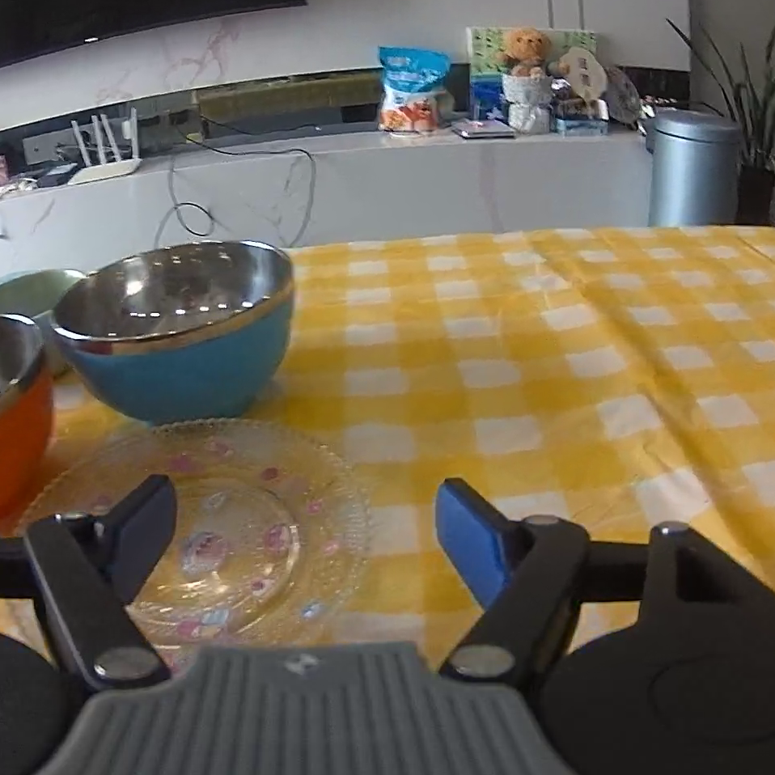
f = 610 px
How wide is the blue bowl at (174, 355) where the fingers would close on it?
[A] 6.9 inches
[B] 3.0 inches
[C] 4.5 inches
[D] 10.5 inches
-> C
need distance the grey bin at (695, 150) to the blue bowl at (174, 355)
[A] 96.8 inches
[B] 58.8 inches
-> B
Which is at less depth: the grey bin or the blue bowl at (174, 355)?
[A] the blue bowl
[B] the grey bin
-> A
